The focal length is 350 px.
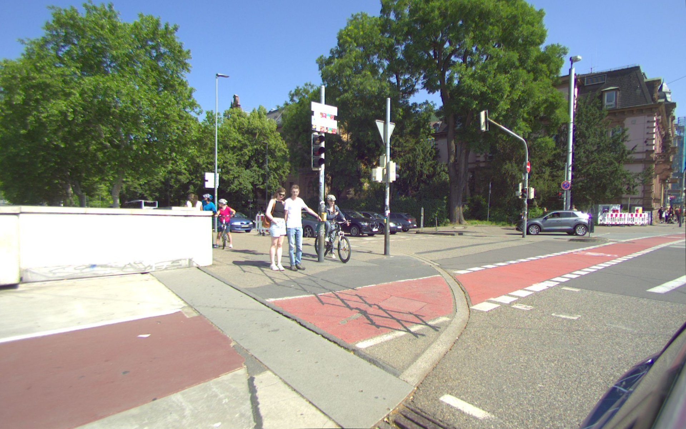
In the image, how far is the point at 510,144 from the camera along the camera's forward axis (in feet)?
99.3

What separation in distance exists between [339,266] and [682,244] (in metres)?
17.1

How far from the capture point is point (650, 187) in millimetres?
30937

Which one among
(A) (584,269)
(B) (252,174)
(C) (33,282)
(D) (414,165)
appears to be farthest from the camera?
(B) (252,174)

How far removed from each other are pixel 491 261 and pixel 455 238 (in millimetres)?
8767

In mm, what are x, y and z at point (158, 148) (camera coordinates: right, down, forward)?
(-13489, -4477, 26644)

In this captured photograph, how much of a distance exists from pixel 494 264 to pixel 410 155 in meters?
34.6

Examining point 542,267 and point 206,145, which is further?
point 206,145

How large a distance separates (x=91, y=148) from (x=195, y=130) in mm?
14427

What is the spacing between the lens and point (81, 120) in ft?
91.7

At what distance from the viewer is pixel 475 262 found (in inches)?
393

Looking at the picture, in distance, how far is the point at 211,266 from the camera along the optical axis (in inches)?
285

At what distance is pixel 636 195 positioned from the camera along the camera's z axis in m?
31.7

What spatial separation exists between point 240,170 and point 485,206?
2896cm

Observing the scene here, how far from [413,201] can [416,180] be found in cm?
1212

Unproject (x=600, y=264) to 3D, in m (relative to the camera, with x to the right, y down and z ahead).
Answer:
(7.36, 1.45, 9.99)

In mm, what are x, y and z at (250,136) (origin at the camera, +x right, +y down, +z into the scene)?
(-11294, -9130, 45444)

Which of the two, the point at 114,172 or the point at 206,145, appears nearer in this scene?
the point at 114,172

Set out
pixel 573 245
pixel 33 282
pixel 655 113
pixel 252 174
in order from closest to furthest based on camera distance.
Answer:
1. pixel 33 282
2. pixel 573 245
3. pixel 655 113
4. pixel 252 174

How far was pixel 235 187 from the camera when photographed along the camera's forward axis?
44312mm

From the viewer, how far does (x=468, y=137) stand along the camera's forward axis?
27.7m

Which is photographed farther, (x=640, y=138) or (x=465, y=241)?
(x=640, y=138)

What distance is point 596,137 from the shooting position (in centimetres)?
2949
